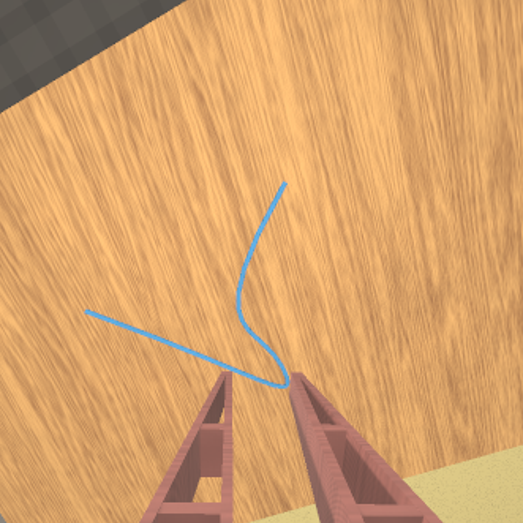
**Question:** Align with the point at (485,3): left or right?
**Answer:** right

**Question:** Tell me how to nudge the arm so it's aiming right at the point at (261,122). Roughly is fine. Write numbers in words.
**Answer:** one inch to the right, five inches up

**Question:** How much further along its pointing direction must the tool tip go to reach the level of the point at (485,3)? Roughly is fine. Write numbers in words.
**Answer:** eleven inches

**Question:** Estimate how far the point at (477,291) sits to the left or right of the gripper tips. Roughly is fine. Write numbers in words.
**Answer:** eleven inches to the right

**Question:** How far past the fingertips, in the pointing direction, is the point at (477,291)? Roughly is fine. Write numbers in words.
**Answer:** eleven inches

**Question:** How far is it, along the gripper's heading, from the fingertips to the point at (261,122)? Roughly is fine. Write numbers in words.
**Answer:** eleven inches

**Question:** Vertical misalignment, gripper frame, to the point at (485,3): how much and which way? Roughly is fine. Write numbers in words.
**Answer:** nine inches up

